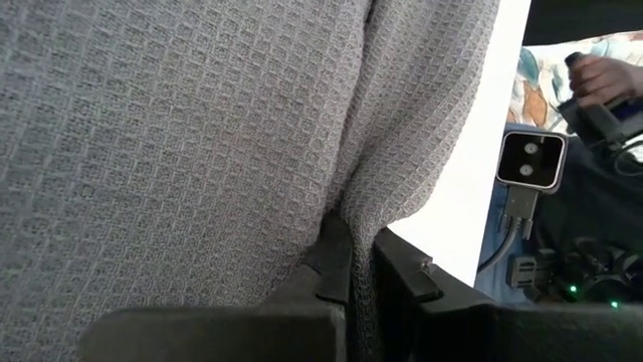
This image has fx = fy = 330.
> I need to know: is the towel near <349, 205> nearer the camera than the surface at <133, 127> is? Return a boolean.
false
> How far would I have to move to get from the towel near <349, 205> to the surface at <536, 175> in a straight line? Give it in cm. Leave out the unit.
23.3
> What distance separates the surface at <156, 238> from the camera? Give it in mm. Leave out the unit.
87
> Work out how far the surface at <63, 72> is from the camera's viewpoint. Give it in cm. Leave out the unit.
7.3
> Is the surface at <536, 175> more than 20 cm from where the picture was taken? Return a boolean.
true
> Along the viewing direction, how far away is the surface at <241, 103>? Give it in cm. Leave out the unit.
9.2
